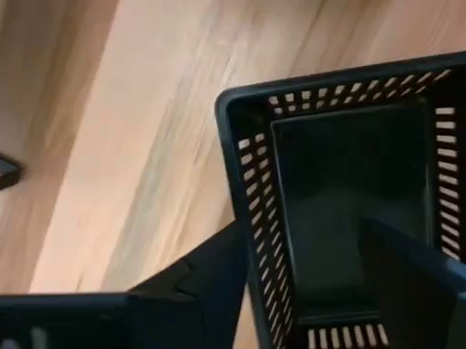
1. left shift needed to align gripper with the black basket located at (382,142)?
No.
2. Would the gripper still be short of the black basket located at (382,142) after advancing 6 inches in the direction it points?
No.
